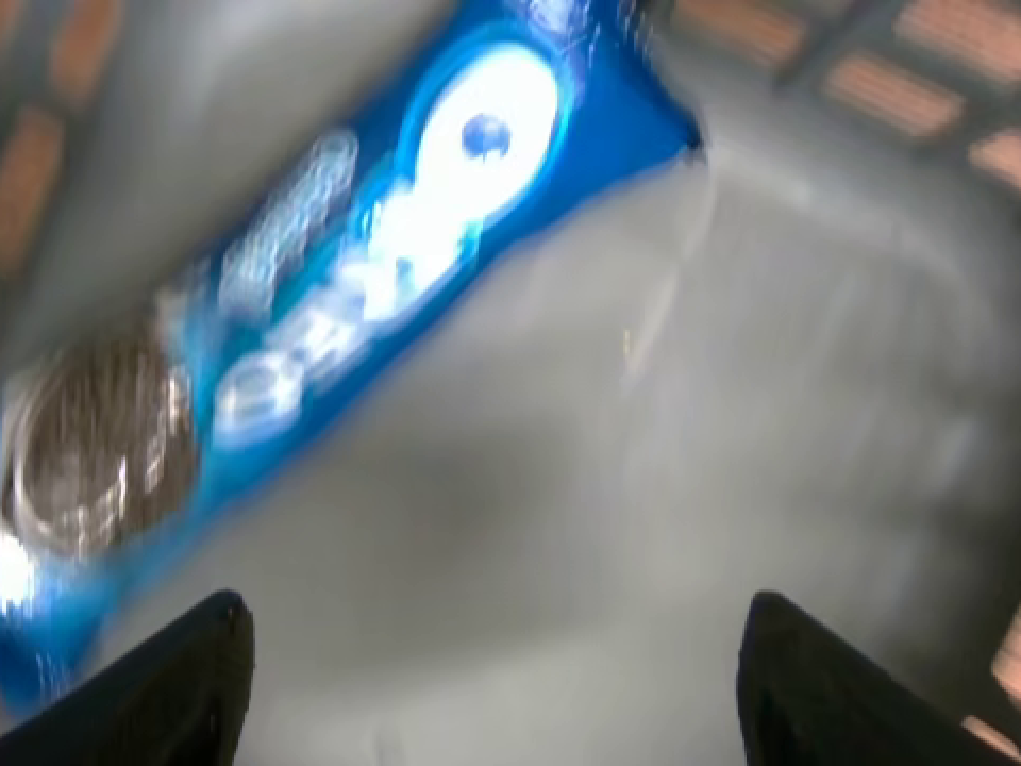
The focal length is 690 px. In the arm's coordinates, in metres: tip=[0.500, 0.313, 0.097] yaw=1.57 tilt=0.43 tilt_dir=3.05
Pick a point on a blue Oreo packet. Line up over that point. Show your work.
Blue Oreo packet: at (528, 113)
Going straight down, the gripper lands at: (468, 514)
Error right in the image ≈ 0.009 m
Error up in the image ≈ 0.082 m
Image right, in the arm's axes = (cos(yaw), sin(yaw)) = (cos(1.57), sin(1.57)) = (0.001, 1.000)
Image up, in the arm's axes = (-sin(yaw), cos(yaw)) = (-1.000, 0.001)
Move = error right × image right + error up × image up = 0.009 × (0.001, 1.000) + 0.082 × (-1.000, 0.001) = (-0.082, 0.009) m
New position = tip + move = (0.500, 0.313) + (-0.082, 0.009) = (0.418, 0.322) m
Length of the move = √((-0.082)² + 0.009²) = 0.082 m
Lined up already (within 0.02 m)? 0.082 ≥ 0.02, so no
